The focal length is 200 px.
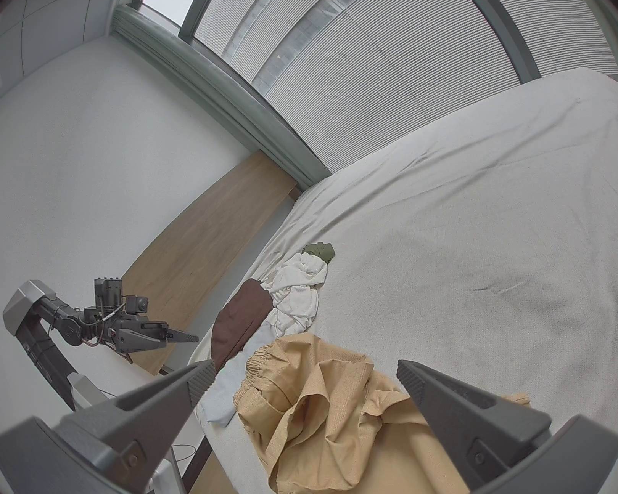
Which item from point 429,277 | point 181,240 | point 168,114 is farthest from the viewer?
point 168,114

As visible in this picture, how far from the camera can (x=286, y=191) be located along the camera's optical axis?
1.417 m

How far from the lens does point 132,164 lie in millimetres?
846

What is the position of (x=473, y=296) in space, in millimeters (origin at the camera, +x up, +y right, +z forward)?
(-64, 229, 220)

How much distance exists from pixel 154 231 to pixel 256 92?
114.7cm

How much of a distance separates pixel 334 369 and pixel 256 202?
115.3 cm

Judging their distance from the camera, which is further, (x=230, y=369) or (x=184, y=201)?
(x=184, y=201)

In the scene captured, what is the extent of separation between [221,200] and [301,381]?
3.550 feet

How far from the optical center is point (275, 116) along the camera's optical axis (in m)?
1.209

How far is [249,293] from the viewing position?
0.642m

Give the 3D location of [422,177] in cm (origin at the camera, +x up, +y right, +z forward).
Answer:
(20.2, 32.3, 51.1)

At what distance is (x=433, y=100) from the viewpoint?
81.8 centimetres

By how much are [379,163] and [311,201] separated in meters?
0.433

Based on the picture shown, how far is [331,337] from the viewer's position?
1.174ft

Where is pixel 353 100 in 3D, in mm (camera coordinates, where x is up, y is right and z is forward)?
(866, 263, 1014)

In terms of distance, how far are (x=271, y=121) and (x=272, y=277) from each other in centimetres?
107.0

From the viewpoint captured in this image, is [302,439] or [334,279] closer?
[302,439]

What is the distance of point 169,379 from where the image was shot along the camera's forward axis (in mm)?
56

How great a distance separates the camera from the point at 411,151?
0.699 metres

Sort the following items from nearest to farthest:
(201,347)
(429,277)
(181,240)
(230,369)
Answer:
(429,277) → (230,369) → (201,347) → (181,240)

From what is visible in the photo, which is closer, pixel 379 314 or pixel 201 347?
pixel 379 314

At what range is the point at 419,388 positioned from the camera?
0.065 meters

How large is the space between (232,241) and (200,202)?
28.3 centimetres
